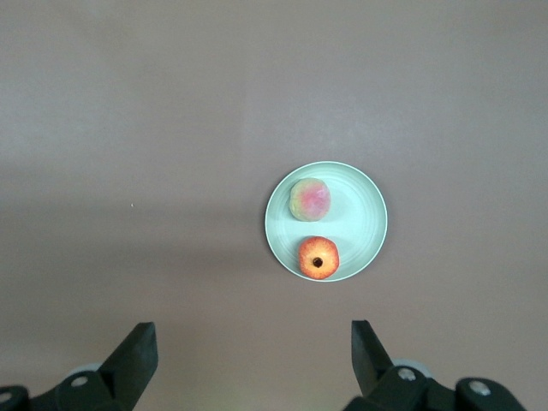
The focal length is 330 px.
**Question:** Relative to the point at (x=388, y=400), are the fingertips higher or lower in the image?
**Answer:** higher

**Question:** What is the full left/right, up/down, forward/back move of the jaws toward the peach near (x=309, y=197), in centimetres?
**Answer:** 7.1 centimetres right, 3.0 centimetres up and 39.6 centimetres forward

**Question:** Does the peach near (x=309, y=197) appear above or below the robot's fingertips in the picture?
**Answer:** above

